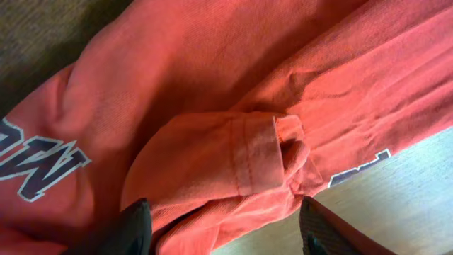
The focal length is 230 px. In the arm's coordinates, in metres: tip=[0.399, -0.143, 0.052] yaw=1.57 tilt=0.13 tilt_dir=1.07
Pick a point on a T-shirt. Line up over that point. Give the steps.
T-shirt: pixel (227, 103)
Where the gripper would land: (221, 180)
Offset right in the image: about 0.007 m
Offset up in the image: about 0.024 m
Image right, in the arm's axes = (cos(yaw), sin(yaw)) = (cos(1.57), sin(1.57)) = (0.001, 1.000)
Image up, in the arm's axes = (-sin(yaw), cos(yaw)) = (-1.000, 0.001)
Move = offset right * image right + offset up * image up = 0.007 * (0.001, 1.000) + 0.024 * (-1.000, 0.001) = (-0.024, 0.007) m
Target = tip + move = (0.399, -0.143) + (-0.024, 0.007) = (0.375, -0.136) m
Length of the move = sqrt((-0.024)^2 + 0.007^2) = 0.025 m
Already lined up (within 0.02 m)? 0.025 >= 0.02, so no
